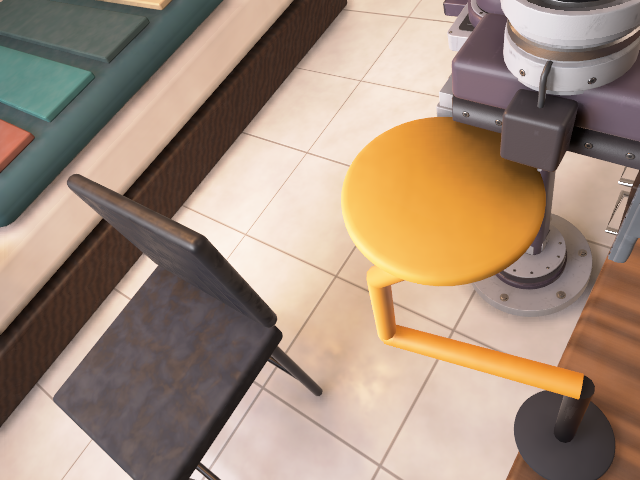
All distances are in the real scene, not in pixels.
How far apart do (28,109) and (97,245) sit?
0.534 meters

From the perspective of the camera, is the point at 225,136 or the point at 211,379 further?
the point at 225,136

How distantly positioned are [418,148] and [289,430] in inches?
54.56

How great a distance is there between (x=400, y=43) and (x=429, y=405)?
1661 mm

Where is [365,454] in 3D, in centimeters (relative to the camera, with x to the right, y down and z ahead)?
(12.9, 61.0, 143.1)

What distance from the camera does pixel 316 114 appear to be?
226.5cm

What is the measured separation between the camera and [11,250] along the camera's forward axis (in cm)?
170.0

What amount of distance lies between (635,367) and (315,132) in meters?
1.715

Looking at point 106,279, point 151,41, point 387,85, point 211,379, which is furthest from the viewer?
point 387,85

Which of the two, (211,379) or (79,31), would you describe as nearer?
(211,379)

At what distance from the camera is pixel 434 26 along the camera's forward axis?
92.10 inches

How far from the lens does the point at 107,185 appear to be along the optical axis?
1.899 meters

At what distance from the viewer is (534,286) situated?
1.475 m

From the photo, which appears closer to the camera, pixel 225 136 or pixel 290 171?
pixel 290 171

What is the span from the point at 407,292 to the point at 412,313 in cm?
7.8

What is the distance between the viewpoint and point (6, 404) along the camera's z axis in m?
1.849

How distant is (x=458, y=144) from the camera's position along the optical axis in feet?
1.021

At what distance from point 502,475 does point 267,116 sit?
1749mm

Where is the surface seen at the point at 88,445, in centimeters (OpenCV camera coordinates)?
(-79.2, 70.3, 172.0)

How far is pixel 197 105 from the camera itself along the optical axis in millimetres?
2118

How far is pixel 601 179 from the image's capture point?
166.2 cm

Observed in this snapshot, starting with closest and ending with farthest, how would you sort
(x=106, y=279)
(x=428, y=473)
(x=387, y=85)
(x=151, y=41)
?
1. (x=428, y=473)
2. (x=151, y=41)
3. (x=106, y=279)
4. (x=387, y=85)

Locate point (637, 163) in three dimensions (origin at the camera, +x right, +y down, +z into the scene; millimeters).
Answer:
(168, -40, 265)
